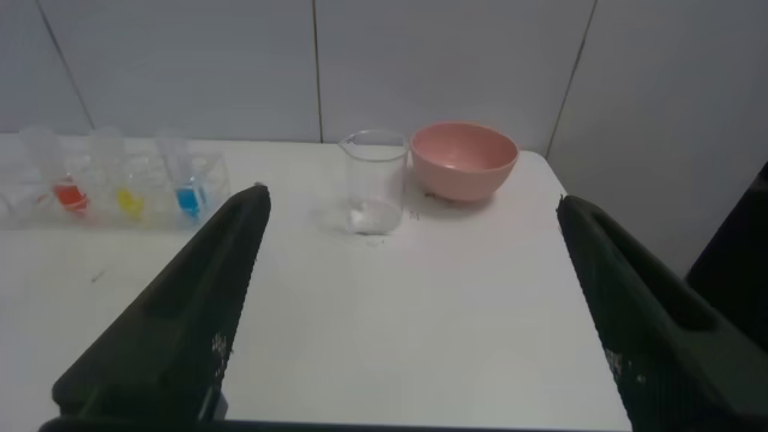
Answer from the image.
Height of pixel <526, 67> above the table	14.0cm
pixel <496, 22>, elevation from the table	20.2cm
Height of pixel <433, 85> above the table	10.6cm
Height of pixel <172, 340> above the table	25.5cm
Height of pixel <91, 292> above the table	0.0cm
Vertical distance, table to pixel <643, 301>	25.4cm
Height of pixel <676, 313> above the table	25.3cm
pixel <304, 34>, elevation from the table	17.7cm
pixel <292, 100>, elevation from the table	7.4cm
